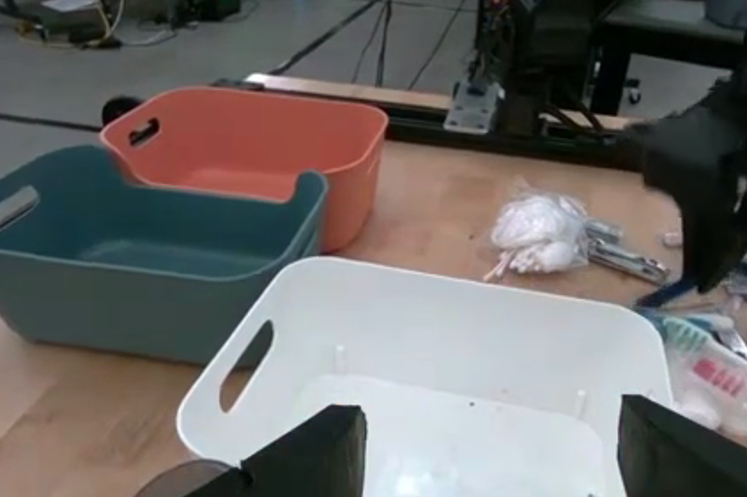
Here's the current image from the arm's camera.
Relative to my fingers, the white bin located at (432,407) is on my left.
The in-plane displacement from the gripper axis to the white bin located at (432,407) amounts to 1.3 cm left and 11.0 cm down.
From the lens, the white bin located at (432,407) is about 33.5 cm away.
